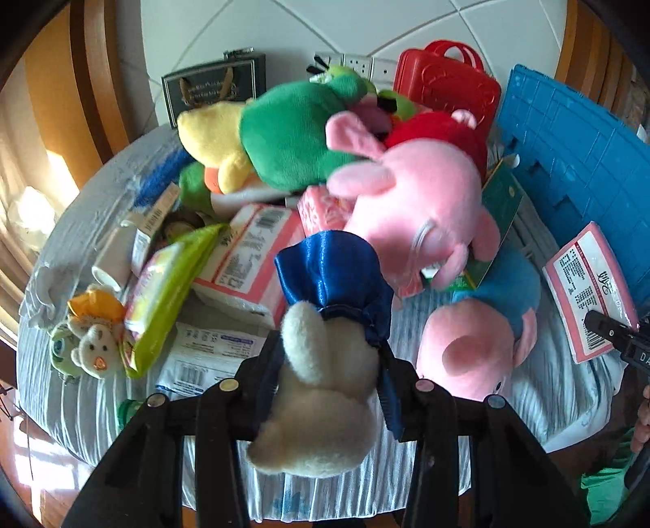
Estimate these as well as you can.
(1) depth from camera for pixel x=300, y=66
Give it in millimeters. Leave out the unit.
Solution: 545
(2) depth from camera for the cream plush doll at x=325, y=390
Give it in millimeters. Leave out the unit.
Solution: 83
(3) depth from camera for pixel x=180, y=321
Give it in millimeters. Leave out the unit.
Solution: 224
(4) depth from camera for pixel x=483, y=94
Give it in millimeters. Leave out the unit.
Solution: 435
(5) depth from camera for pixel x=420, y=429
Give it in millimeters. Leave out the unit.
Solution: 61
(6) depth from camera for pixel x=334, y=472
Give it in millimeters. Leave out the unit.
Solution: 64
